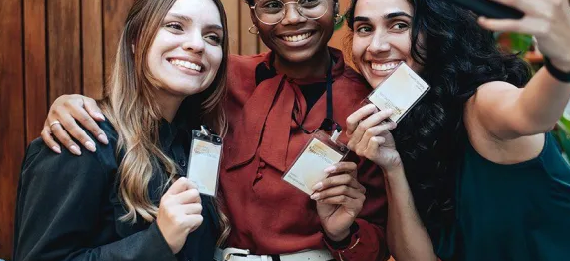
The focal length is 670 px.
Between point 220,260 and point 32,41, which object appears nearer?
point 220,260

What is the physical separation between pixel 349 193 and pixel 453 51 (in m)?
0.40

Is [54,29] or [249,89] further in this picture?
[54,29]

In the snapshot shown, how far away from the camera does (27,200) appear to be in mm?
1383

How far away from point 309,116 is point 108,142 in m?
0.52

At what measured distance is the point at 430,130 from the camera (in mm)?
1504

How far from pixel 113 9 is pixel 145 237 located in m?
1.26

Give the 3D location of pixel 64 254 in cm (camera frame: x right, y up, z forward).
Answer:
(-44, -25, 137)

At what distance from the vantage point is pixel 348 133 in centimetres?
147

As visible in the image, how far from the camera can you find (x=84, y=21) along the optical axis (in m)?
2.36

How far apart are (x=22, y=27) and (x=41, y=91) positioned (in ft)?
0.71

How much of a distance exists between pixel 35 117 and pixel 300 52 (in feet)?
3.50

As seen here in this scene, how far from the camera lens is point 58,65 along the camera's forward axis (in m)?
2.33

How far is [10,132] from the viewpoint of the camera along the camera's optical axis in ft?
7.51

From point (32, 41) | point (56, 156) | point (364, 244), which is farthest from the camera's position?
point (32, 41)

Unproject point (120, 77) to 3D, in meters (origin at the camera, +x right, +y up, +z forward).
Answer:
(-0.37, 0.12, 1.53)

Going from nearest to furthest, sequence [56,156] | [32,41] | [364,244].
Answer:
[56,156], [364,244], [32,41]

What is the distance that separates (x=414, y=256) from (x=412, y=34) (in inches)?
21.9

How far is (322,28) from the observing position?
1.74m

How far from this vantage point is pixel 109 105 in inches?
60.9

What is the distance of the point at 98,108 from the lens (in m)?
1.52

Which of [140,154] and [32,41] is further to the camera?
[32,41]

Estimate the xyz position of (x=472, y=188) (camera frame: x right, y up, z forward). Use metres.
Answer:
(0.41, -0.13, 1.47)
